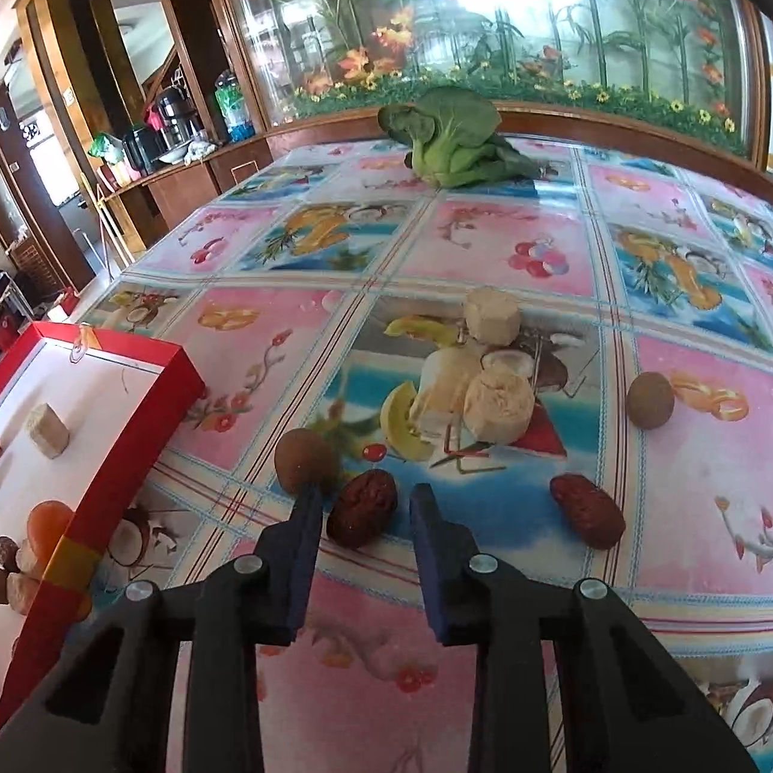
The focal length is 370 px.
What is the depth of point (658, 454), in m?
0.112
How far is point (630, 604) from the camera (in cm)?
8.4
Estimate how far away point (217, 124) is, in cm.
106.5
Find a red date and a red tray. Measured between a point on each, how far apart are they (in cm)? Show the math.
Red date: pixel (362, 509), depth ≈ 11.6 cm
Red tray: pixel (140, 436), depth ≈ 15.0 cm
Gap in the image plane ≈ 10.5 cm
Depth gap = 15.0 - 11.6 = 3.4 cm
Total distance = √(gap in the image plane² + depth gap²) = √(10.5² + 3.4²) = 11.0 cm
